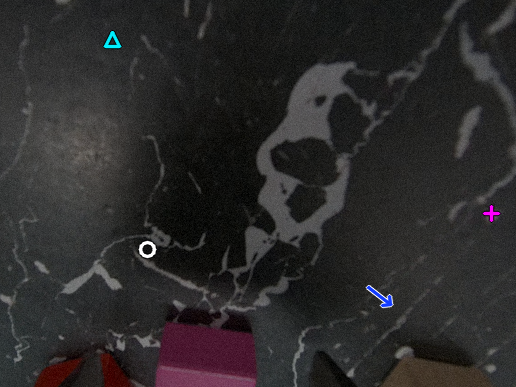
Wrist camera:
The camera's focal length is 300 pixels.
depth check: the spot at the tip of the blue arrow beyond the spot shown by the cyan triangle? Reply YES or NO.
YES
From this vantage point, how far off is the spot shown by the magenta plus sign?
0.089 m
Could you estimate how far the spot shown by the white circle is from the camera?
0.084 m
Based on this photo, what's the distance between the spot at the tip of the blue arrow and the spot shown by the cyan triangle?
0.103 m
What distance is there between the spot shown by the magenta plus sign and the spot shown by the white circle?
0.092 m
